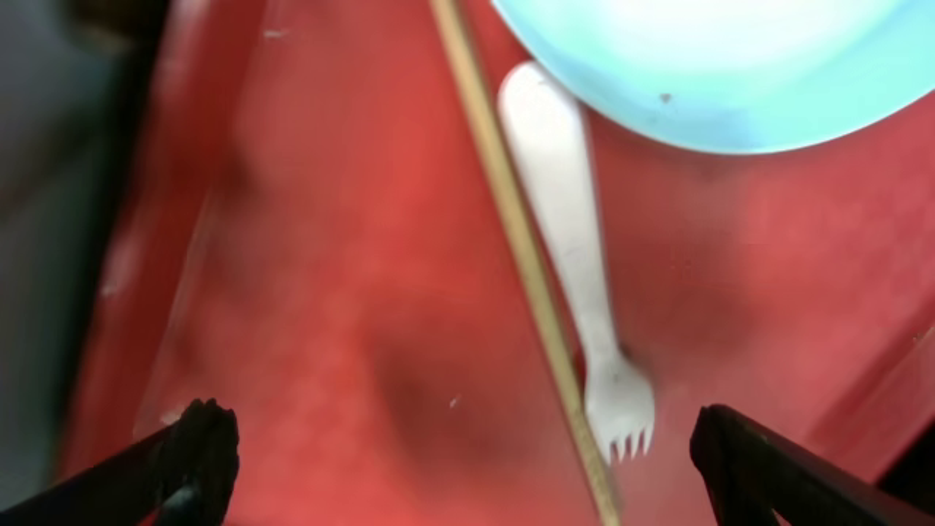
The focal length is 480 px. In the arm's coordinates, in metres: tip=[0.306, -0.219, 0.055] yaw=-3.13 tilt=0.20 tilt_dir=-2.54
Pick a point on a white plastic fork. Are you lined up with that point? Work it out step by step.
White plastic fork: at (577, 278)
Spot straight below the gripper: (432, 299)
Error right in the picture ~ 0.047 m
Error up in the picture ~ 0.007 m
Picture right, in the arm's axes = (cos(yaw), sin(yaw)) = (cos(-3.13), sin(-3.13)) = (-1.000, -0.012)
Picture up, in the arm's axes = (-sin(yaw), cos(yaw)) = (0.012, -1.000)
Move = error right * picture right + error up * picture up = 0.047 * (-1.000, -0.012) + 0.007 * (0.012, -1.000) = (-0.047, -0.008) m
Target = tip + move = (0.306, -0.219) + (-0.047, -0.008) = (0.259, -0.227) m
Length of the move = sqrt((-0.047)**2 + (-0.008)**2) = 0.048 m
Lined up (within 0.02 m)? 0.048 >= 0.02, so no
